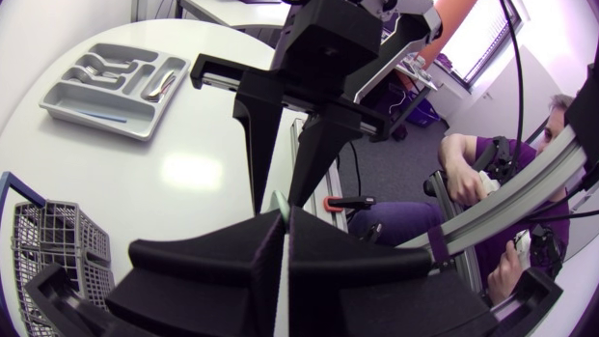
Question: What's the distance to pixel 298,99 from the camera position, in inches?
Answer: About 6.1 inches.

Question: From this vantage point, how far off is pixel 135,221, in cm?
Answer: Roughly 28.0 centimeters.

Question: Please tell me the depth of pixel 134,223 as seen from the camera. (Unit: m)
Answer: Looks like 0.277 meters.

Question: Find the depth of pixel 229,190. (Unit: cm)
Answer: It's 38.5 centimeters away.

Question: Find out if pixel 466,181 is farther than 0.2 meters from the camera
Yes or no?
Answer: yes

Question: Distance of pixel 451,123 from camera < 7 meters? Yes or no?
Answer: yes

